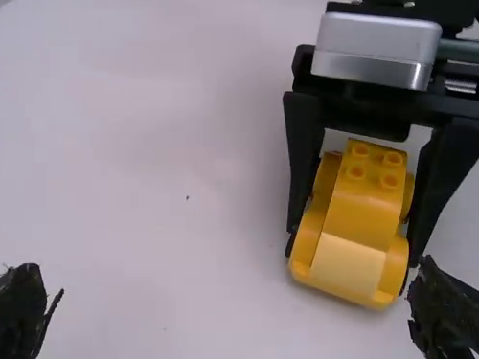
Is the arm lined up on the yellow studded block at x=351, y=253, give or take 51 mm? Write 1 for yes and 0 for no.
0
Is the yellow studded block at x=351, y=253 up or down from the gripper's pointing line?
down
